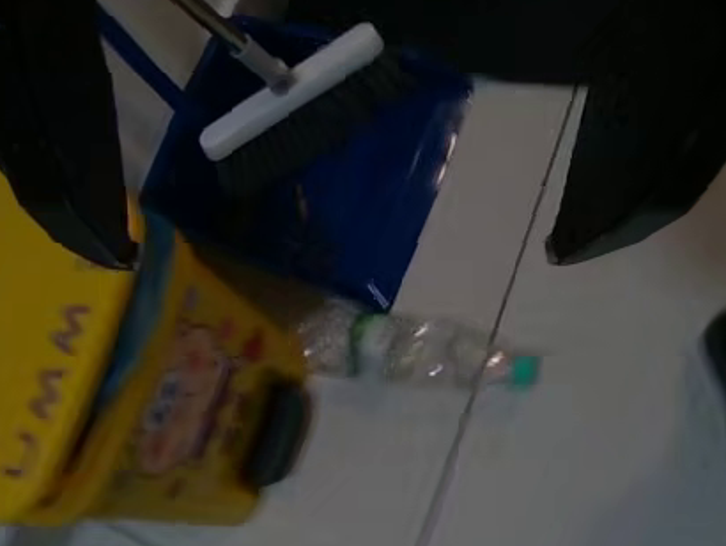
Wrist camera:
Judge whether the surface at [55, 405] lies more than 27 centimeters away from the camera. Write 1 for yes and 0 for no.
1
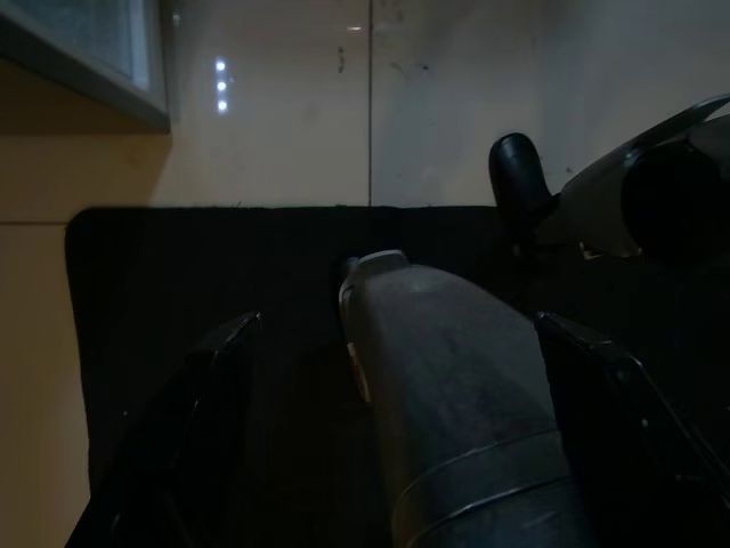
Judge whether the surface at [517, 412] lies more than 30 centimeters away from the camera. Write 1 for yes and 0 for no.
0
